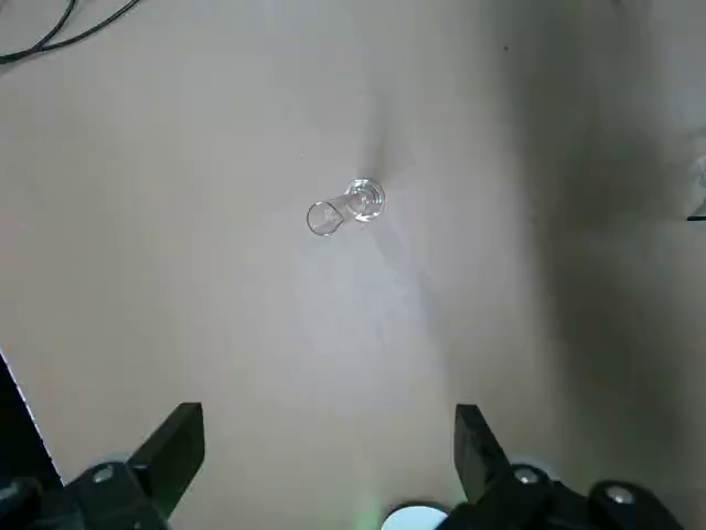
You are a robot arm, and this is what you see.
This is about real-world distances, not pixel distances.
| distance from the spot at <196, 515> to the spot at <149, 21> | 33 inches |
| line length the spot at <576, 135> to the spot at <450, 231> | 8 inches |
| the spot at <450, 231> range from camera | 24 inches |
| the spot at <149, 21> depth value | 24 inches |
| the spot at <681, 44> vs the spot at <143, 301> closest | the spot at <681, 44> |
